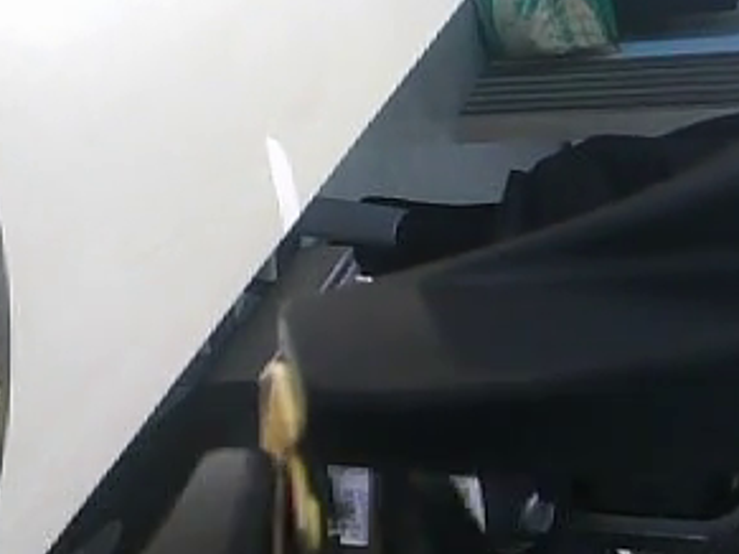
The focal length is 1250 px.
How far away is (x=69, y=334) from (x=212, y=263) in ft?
0.324

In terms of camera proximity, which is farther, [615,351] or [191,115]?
[191,115]

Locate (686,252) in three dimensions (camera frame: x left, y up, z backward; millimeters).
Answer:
(-35, 3, -142)

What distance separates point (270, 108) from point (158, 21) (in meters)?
0.098

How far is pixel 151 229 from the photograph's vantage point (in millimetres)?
418

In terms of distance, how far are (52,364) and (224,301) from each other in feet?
0.383

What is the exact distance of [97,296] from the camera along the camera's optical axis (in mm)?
386

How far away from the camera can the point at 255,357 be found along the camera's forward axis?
1.539ft

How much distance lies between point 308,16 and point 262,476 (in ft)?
1.533

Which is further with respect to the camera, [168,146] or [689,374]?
[168,146]

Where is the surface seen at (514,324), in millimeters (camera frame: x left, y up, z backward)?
(-15, -5, -130)

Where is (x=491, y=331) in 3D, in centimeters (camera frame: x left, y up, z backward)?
(-1.2, -0.6, -12.9)

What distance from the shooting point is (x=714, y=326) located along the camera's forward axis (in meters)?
0.126

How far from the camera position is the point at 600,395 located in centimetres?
11.8

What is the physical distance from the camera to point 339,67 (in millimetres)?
592

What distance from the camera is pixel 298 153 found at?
0.544 m

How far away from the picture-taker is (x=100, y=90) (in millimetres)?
385

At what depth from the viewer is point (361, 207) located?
1.538 meters

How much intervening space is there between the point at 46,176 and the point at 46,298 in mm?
35

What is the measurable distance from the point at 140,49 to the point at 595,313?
0.307 metres
